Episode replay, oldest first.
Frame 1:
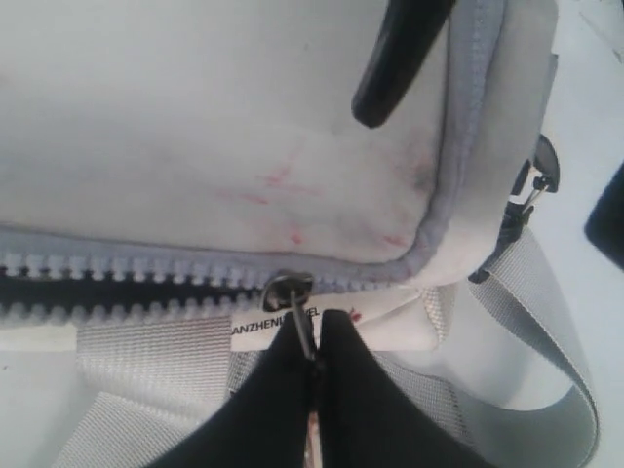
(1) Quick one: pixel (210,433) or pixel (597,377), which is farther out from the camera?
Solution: It would be pixel (597,377).
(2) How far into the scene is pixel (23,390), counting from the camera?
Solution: Somewhere near 177 millimetres.
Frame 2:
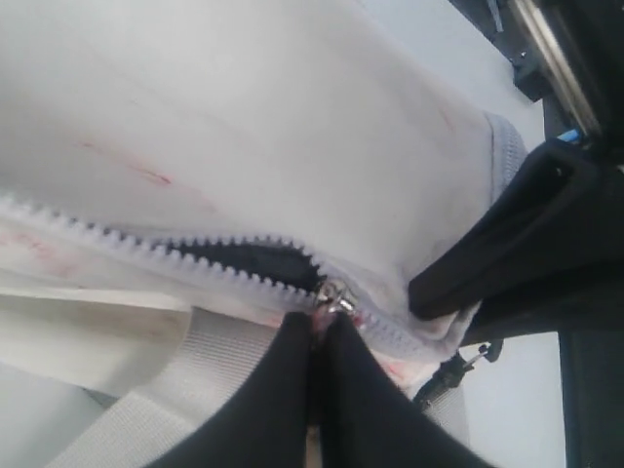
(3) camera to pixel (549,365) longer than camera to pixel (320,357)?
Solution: Yep
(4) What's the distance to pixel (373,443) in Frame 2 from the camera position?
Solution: Pixel (373,443) in Frame 2 sits about 66 millimetres away.
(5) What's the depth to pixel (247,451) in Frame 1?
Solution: Maybe 62 millimetres.
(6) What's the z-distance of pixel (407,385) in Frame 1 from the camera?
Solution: Its depth is about 237 millimetres.
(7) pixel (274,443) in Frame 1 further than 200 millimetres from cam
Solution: Nope
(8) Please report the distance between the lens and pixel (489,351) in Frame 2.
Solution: Looks like 387 millimetres.
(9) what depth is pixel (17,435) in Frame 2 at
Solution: Pixel (17,435) in Frame 2 sits about 181 millimetres away.
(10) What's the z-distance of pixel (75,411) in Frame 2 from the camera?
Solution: It's about 194 millimetres away.
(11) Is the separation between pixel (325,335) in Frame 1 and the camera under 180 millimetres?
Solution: Yep
